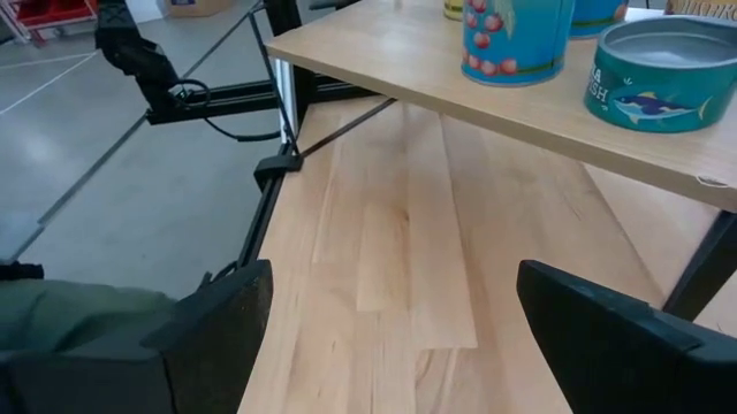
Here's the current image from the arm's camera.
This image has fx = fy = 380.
the can at (515, 29) vertical misalignment, end effector frame	7.8 centimetres up
lateral correction for the can at (515, 29)	Right
the can at (515, 29) along-axis offset from fingertips	14.6 centimetres
